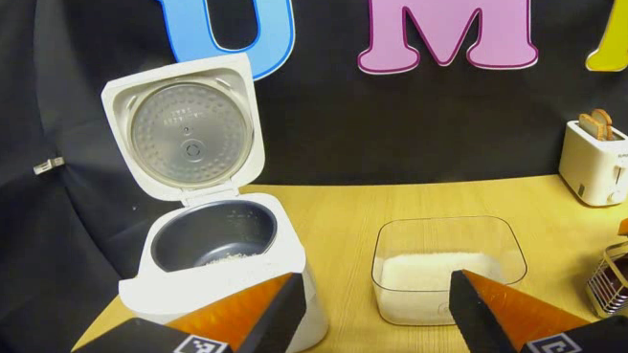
Query: How far off is the white toaster at (599, 163) from whoever took this picture?
Result: It's about 41.5 cm away.
Query: Can you measure the white toaster at (599, 163) to the white rice cooker at (213, 267)?
Result: Just about 69.0 cm.
Query: The white rice cooker at (213, 267) or the spot at (336, 322), farther from camera?
Result: I think the spot at (336, 322).
Query: So how far away from us is the spot at (476, 165) in this picture?
Result: It's about 64.7 cm away.
Query: Check whether the spot at (230, 171) lies at a greater depth than the spot at (268, 292).
Result: yes
Query: Please tell me the depth of the spot at (433, 99) as seen from the camera.
Result: Looks like 55.1 cm.
Query: How far is the spot at (400, 175) from where the picture was taken?
Result: 70.7 cm from the camera.
Query: The spot at (355, 7) — depth?
Result: The spot at (355, 7) sits about 45.3 cm away.
